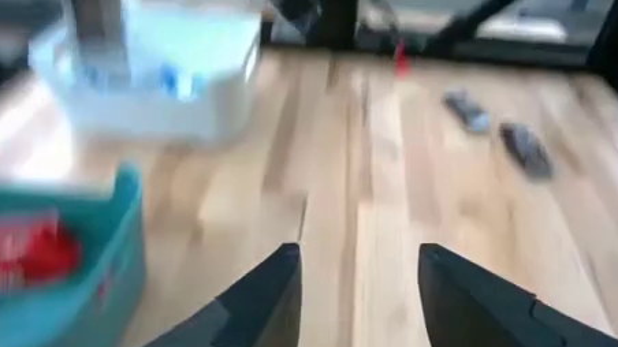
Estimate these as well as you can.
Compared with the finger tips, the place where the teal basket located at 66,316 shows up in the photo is lower.
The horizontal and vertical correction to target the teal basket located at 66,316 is 12.9 centimeters to the left and 7.2 centimeters down.
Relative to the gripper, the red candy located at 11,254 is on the left.
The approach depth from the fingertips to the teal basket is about 7.4 centimeters.
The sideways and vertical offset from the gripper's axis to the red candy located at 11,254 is 21.6 centimeters to the left and 8.8 centimeters down.
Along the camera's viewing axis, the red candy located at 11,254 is 29.0 centimeters out.
